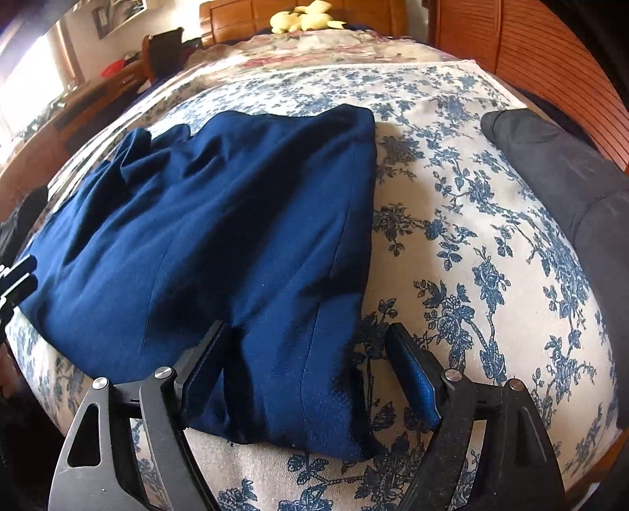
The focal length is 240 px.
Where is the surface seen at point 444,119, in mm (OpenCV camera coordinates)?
(199, -206, 269)

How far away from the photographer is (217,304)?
125mm

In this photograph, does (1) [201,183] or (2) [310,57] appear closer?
(1) [201,183]

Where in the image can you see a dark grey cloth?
[558,169]

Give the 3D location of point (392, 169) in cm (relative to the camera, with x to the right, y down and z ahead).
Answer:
(8.1, -8.7, 21.1)

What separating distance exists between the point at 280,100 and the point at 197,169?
0.250m

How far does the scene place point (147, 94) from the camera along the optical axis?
767 mm

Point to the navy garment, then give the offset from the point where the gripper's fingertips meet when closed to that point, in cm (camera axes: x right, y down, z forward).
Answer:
(220,236), offset (-5.5, -5.2, 1.4)

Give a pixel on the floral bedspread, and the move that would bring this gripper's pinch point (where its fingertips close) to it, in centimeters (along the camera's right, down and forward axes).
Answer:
(472,256), offset (11.4, -4.0, 1.2)

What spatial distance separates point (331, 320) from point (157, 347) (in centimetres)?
9.4

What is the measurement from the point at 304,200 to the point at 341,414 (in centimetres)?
13.0

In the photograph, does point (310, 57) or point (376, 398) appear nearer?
point (376, 398)

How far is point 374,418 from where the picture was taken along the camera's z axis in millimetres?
91

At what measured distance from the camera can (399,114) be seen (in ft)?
0.917

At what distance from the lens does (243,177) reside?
170 millimetres

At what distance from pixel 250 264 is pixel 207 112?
1.399 feet

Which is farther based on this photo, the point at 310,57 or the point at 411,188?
the point at 310,57

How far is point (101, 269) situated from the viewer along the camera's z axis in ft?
0.457

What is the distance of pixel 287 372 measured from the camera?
0.300 feet

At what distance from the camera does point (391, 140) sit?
24.3cm
